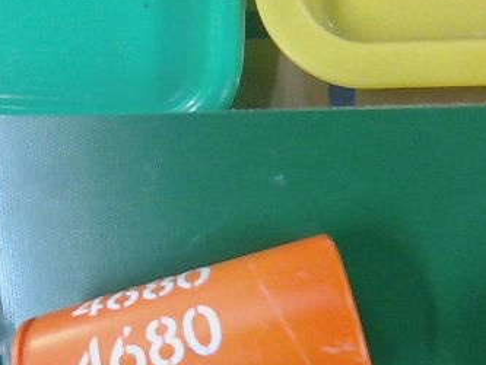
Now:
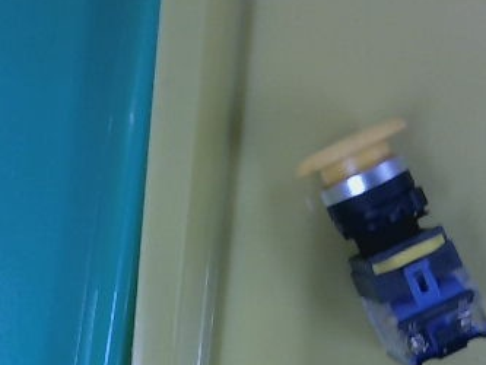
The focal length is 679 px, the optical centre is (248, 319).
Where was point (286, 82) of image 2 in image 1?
out of view
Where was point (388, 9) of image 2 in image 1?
out of view
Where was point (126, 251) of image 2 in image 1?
out of view
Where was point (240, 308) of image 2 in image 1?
out of view
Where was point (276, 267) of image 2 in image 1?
out of view
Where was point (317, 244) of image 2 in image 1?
out of view
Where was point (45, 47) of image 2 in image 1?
out of view
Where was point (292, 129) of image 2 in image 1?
out of view
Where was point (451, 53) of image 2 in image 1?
out of view
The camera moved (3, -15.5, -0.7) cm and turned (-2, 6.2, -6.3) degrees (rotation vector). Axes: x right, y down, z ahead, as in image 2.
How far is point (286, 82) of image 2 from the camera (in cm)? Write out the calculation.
In image 1: out of view, so can't triangulate
Estimated depth ≈ 24.0 cm
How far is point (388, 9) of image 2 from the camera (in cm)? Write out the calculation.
In image 1: out of view, so can't triangulate
Estimated depth ≈ 23.9 cm
